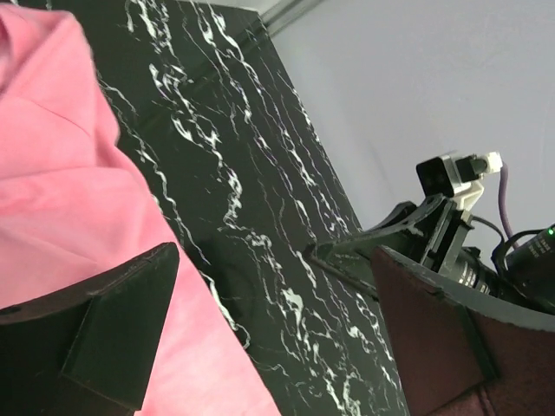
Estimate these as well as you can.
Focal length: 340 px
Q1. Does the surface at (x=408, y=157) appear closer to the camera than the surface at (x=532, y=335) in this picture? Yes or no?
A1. no

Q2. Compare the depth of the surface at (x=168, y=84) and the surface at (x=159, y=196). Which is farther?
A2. the surface at (x=168, y=84)

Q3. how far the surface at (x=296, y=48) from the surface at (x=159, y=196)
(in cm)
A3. about 40.4 centimeters

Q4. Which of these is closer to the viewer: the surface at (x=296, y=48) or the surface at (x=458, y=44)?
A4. the surface at (x=458, y=44)

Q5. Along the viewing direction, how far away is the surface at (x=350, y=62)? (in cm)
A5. about 53.6 centimeters

